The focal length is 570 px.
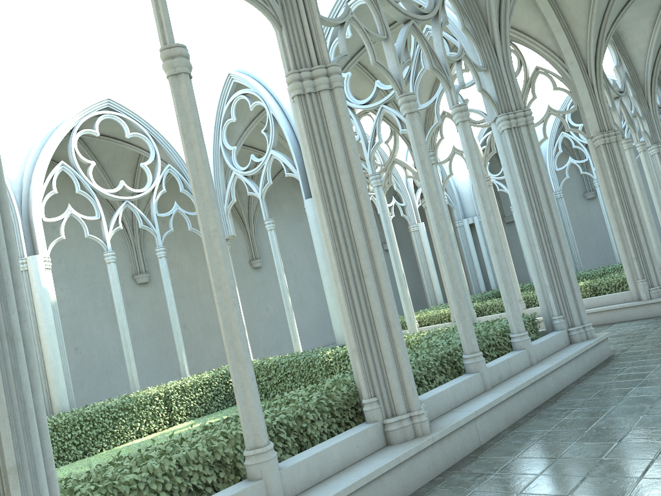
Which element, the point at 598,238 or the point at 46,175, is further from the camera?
the point at 598,238

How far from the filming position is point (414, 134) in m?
7.05

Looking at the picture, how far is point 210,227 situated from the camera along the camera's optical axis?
14.8ft

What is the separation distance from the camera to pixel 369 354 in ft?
17.7

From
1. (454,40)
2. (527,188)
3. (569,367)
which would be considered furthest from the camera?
(454,40)

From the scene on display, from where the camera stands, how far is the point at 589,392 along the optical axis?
274 inches

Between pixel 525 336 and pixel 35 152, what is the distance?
34.8 ft

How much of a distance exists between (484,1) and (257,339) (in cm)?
1430

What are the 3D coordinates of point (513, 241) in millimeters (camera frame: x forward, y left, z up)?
(27621, -8830, 296)

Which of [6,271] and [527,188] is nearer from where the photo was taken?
[6,271]

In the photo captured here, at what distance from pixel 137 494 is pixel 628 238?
37.5ft

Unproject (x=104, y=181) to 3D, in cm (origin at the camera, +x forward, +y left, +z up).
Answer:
(1675, 660, 195)

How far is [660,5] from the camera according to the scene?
14581 mm

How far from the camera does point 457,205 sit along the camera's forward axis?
2408 centimetres

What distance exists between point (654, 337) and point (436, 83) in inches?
339

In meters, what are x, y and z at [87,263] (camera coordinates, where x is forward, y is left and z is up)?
(16.71, 7.09, -0.46)

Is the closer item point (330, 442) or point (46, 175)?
point (330, 442)

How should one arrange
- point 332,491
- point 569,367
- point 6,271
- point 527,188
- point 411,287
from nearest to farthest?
point 6,271 < point 332,491 < point 569,367 < point 527,188 < point 411,287

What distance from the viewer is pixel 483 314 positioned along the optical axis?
51.0 ft

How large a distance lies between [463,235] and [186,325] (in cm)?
1192

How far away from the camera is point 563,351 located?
26.7 feet

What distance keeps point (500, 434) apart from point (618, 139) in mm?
8909

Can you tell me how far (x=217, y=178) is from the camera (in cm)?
1451
